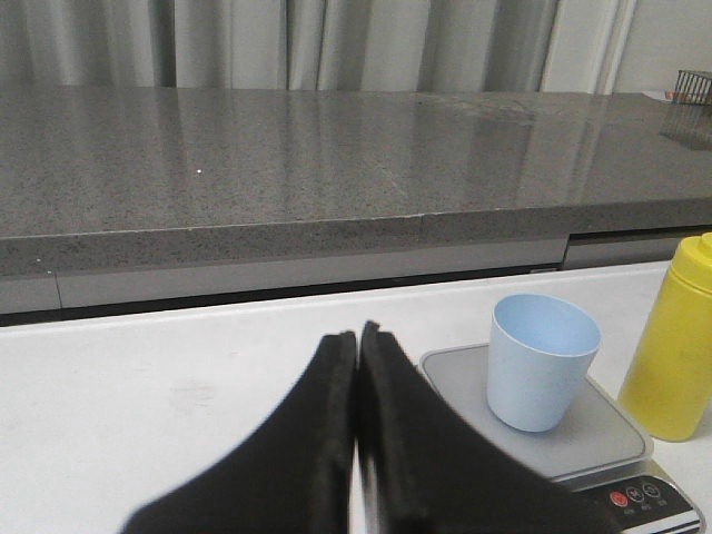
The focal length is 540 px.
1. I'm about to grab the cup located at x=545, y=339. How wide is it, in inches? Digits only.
2.5
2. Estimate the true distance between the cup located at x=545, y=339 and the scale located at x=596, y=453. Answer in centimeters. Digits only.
8.5
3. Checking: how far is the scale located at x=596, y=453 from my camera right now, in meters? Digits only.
0.392
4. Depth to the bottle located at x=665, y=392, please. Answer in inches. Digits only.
17.8
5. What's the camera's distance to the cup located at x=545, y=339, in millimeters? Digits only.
412
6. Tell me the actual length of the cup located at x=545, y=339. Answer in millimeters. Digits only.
97
